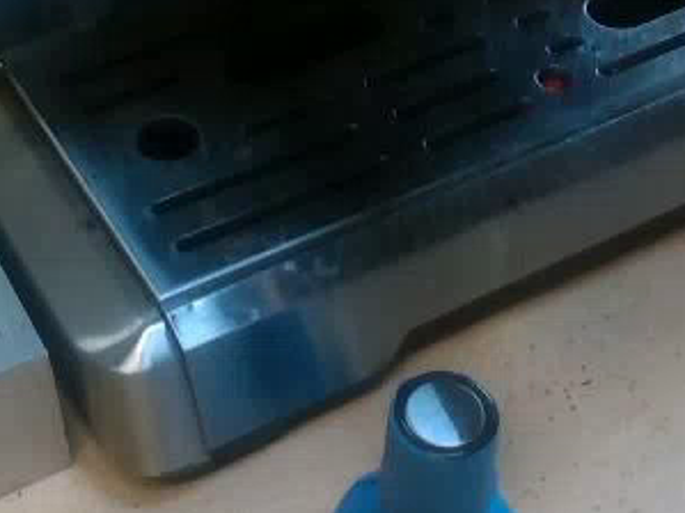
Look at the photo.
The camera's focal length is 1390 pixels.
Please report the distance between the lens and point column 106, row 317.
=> Approx. 35.6 centimetres.
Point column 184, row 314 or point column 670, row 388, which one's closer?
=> Point column 184, row 314.
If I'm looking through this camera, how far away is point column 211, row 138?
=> Approx. 39.8 centimetres.
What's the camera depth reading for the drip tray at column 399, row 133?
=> Approx. 40.1 centimetres.
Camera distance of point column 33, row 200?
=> Approx. 38.5 centimetres.
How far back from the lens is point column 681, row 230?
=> Approx. 44.9 centimetres.
